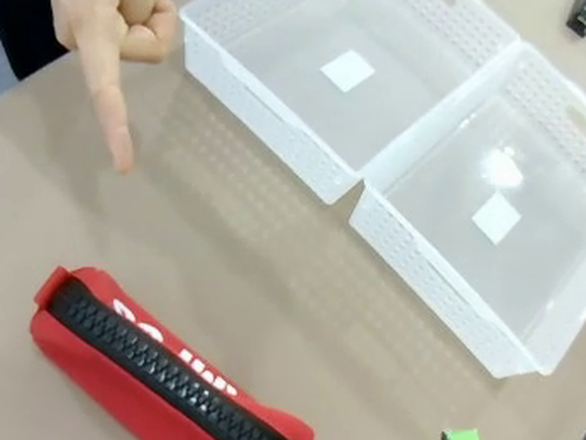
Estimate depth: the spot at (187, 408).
about 33.9 cm
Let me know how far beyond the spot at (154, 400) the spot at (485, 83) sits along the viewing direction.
about 23.9 cm
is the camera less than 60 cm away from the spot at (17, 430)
yes
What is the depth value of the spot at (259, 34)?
about 60.9 cm
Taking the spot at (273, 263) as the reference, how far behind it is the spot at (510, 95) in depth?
about 14.6 cm
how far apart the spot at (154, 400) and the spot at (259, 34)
about 39.9 cm
